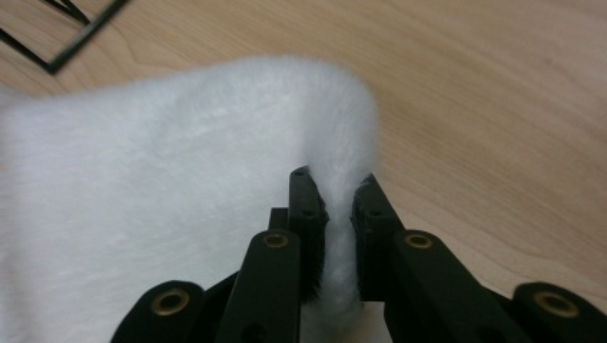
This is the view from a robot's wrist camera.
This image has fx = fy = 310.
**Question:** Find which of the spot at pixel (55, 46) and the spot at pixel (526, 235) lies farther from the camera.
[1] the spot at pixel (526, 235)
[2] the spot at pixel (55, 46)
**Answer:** 2

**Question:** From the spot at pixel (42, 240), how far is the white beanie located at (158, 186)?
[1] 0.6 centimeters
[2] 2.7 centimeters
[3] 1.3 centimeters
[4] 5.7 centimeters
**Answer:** 4

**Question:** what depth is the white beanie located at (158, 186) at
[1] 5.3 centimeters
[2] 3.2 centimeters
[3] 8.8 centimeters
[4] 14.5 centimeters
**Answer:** 4

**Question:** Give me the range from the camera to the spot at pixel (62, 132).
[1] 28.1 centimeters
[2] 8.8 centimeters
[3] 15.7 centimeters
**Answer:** 3

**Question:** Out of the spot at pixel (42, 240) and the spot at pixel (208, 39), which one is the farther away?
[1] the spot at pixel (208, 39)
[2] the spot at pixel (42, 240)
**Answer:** 1

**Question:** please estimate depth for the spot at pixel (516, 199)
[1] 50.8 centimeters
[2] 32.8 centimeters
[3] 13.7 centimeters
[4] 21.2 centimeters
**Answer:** 3

